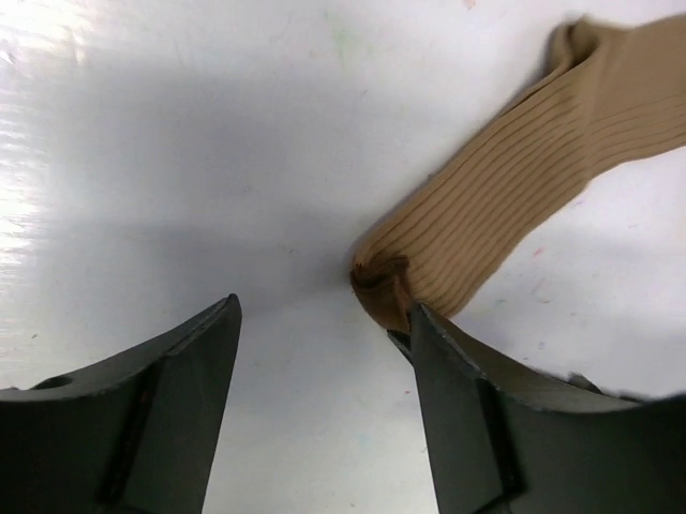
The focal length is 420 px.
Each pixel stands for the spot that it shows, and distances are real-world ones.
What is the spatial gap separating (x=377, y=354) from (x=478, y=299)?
0.233 ft

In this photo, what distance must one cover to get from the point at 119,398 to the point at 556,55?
0.765 feet

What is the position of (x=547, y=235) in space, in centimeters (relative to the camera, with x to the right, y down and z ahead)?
(12.7, -1.5, 25.7)

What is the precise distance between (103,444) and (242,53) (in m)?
0.129

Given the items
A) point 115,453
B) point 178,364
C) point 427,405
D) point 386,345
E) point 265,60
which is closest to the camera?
point 115,453

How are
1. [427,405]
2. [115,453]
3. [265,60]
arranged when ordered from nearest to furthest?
[115,453] < [427,405] < [265,60]

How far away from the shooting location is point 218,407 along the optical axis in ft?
0.408

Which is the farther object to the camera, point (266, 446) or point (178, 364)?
point (266, 446)

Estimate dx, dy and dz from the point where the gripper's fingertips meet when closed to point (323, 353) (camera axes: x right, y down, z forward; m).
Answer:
(-0.003, 0.029, 0.060)

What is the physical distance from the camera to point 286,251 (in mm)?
180

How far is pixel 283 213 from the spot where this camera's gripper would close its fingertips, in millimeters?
47

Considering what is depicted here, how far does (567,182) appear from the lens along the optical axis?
0.239m

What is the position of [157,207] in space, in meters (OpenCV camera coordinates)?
(-0.066, -0.019, 0.150)

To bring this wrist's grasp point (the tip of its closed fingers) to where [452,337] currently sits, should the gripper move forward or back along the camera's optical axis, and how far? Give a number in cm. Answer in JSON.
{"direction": "back", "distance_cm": 4.3}

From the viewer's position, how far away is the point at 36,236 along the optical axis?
13.6 centimetres

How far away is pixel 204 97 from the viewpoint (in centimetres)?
14.4

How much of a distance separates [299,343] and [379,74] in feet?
0.409

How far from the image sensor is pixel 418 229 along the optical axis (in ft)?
0.668

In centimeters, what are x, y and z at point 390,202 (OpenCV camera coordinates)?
(2.3, -2.7, 19.6)

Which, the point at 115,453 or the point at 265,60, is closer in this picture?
the point at 115,453

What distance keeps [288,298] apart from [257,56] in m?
0.098

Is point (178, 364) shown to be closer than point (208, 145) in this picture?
Yes

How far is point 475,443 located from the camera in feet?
0.256

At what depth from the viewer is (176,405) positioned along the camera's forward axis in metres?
0.094

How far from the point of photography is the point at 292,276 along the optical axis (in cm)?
18.5

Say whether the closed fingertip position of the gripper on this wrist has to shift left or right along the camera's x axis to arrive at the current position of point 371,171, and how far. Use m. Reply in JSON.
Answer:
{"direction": "right", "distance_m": 0.019}

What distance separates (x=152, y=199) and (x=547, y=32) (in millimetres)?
198
